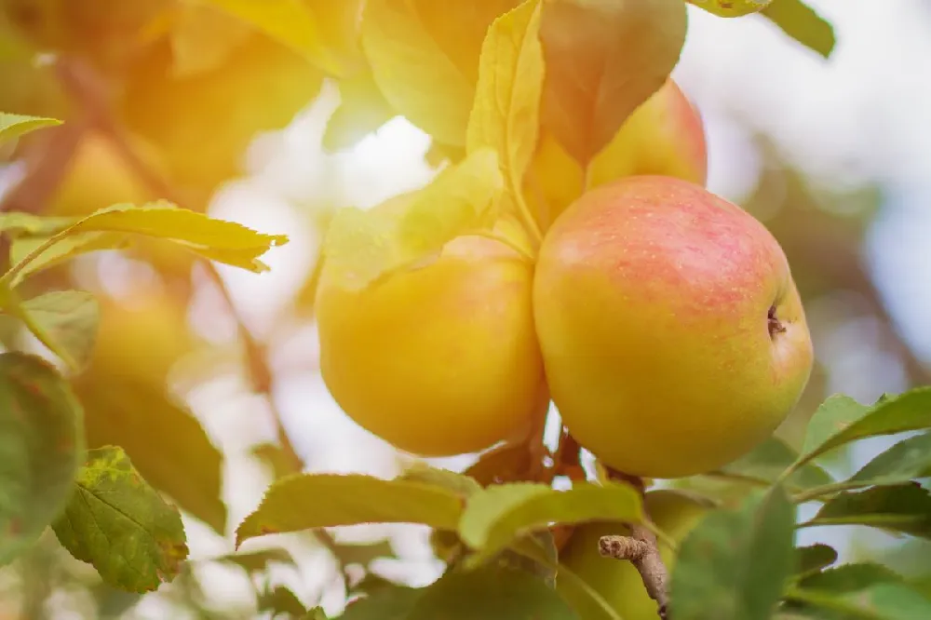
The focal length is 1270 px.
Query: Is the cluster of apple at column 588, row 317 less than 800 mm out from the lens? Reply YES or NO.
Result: YES
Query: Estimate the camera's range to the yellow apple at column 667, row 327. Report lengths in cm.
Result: 33
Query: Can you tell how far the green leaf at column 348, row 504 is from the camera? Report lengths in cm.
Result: 30
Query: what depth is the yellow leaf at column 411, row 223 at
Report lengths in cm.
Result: 32
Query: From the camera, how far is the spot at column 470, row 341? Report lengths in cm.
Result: 35
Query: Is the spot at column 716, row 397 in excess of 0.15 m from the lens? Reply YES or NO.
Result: YES
